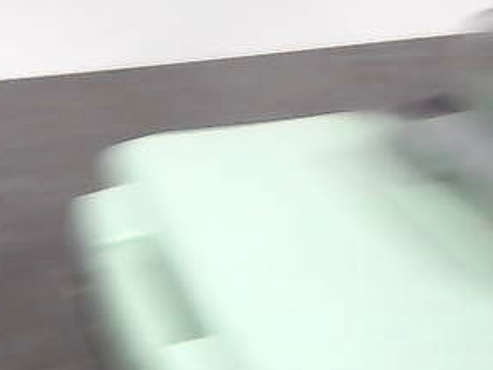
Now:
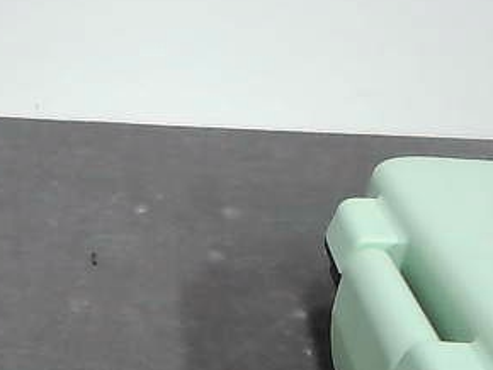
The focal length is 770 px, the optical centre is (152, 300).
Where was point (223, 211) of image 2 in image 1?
[4, 181]
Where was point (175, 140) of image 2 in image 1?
out of view
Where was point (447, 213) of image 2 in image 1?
[184, 198]
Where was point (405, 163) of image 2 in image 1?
[149, 142]
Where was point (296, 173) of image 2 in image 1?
[72, 124]
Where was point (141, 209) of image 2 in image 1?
out of view
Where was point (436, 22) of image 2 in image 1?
out of view
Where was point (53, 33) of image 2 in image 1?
out of view
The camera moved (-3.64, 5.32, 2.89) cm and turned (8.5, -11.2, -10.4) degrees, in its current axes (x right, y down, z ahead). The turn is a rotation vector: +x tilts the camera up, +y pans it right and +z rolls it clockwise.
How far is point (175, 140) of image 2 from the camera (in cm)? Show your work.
In image 1: out of view, so can't triangulate
Estimated depth ≈ 67.1 cm
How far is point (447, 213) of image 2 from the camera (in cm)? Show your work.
In image 1: (184, 198)
Lens distortion: small
With the camera's turn undone = (184, 198) rotated by (-8.5, 11.2, 10.4) degrees = (345, 333)
Disparity in y = 333 − 213 = 120 px
Pixels from centre = 333 − 300 = 33 px
Depth = (focal length × move down − pixels from centre × move ahead) ÷ disparity = (770 × 5.32 − 33 × 2.89) ÷ 120 = (4096.4 − 95.37) ÷ 120 = 4001.03 ÷ 120 = 33.3 cm
